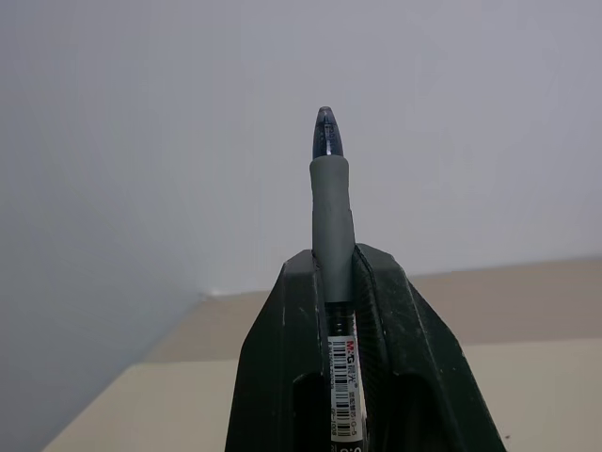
**What's the depth of the spot at pixel <350, 218> in this frame? Measure in centimetres. Digits only.**
9.9

**Could you figure out which of the spot at pixel <351, 235> and the spot at pixel <379, 353> is farther away?**
spot at pixel <351, 235>

**the depth at the spot at pixel <438, 333>? Measure in centimetres. Digits only.**
6.3

**Does the camera see the spot at pixel <327, 145> at a greater distance than the spot at pixel <286, 277>? (yes/no)**
yes

